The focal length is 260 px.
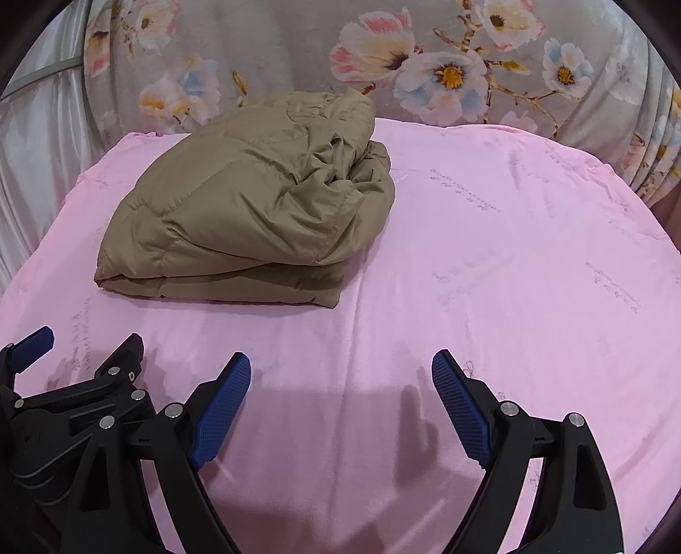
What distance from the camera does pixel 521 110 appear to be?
0.407 meters

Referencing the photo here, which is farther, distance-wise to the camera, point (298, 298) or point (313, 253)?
point (298, 298)

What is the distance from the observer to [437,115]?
48.4 cm

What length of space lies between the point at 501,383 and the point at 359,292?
0.111 meters

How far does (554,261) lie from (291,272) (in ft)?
0.811

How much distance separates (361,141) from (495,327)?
0.578 feet

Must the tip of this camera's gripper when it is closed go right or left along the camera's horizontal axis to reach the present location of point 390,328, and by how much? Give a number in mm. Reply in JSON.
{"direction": "right", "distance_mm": 28}

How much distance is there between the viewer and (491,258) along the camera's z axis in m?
0.205

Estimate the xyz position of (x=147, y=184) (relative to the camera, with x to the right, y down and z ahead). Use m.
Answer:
(-0.175, -0.091, 0.175)

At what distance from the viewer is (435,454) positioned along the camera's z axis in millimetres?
105

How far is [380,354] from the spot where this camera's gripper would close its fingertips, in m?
0.028

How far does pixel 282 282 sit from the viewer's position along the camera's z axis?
167mm

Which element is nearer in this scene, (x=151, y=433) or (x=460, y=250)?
(x=151, y=433)

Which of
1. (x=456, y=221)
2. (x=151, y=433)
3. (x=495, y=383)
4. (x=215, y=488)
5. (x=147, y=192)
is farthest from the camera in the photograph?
(x=456, y=221)

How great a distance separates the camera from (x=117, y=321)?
0.544 ft

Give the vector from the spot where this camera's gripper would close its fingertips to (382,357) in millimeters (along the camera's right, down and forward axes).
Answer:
(22, 4, 17)

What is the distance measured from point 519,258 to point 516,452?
0.208 m

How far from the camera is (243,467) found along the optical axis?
101mm

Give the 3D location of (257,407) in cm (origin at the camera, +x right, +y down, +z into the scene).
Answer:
(-4.5, 6.4, 12.6)

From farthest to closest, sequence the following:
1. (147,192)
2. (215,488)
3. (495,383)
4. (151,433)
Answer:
(147,192) → (495,383) → (215,488) → (151,433)

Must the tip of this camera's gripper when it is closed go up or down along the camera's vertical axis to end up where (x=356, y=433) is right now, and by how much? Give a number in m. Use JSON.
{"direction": "down", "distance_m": 0.035}

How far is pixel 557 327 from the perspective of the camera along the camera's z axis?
15.0cm

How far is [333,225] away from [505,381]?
0.441ft

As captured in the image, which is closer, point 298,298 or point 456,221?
point 298,298

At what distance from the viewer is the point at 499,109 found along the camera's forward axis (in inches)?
16.98

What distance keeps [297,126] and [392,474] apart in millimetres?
242

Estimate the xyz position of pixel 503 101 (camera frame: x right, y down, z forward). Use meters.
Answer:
(0.370, -0.426, 0.408)
